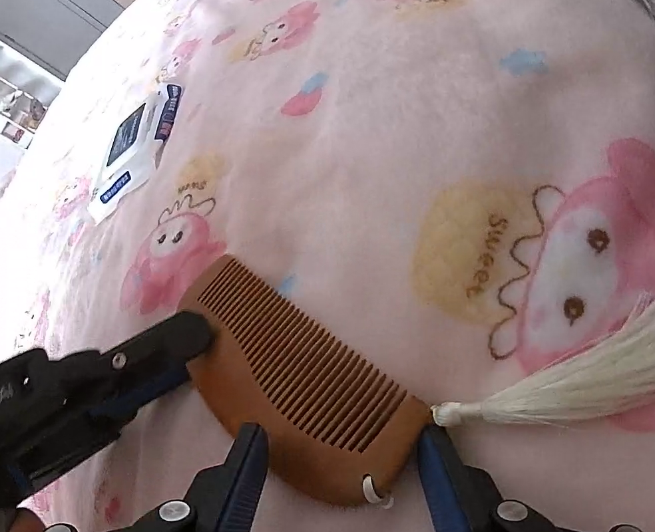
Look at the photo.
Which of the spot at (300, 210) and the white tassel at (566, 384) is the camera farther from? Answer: The spot at (300, 210).
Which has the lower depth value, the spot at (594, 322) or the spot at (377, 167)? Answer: The spot at (594, 322).
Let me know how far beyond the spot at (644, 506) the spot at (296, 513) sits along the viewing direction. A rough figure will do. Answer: ~46 millimeters.
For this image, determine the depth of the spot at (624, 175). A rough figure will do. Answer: ~95 millimeters.
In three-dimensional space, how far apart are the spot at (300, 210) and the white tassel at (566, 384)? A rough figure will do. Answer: ~118 millimeters.
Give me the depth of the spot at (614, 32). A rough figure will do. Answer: ~111 millimeters.
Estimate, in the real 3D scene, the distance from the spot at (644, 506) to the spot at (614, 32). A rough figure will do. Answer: ~160 millimeters.
